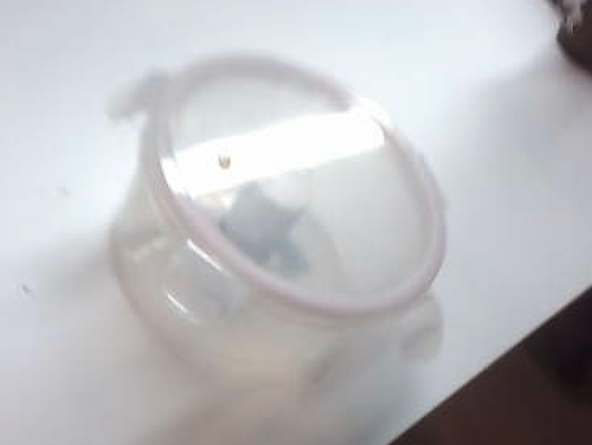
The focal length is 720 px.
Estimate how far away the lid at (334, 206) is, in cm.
34.1
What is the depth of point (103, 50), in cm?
44.7
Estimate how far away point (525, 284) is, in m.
0.518
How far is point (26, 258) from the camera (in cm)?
34.4
